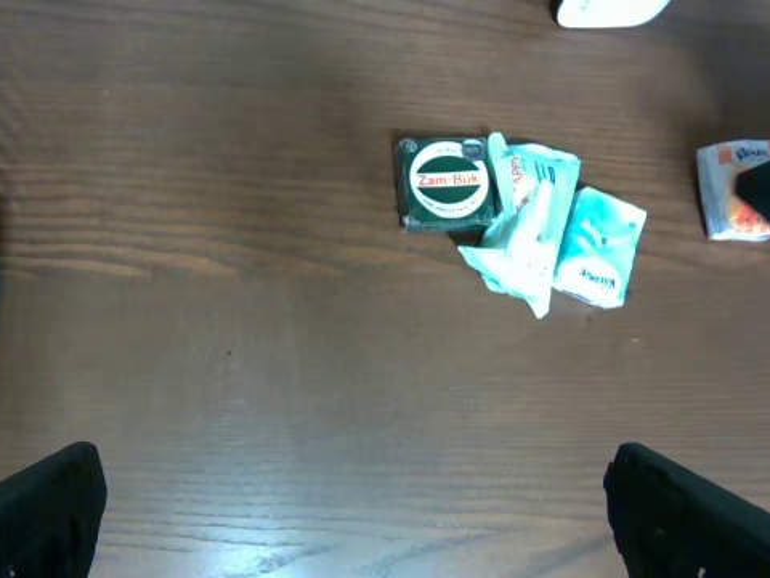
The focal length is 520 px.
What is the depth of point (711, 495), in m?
0.07
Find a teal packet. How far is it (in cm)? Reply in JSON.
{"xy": [605, 227], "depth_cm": 36.3}
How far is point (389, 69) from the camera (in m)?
0.40
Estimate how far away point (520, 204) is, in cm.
35.5
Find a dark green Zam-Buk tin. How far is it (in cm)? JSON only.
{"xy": [448, 198], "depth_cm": 36.0}
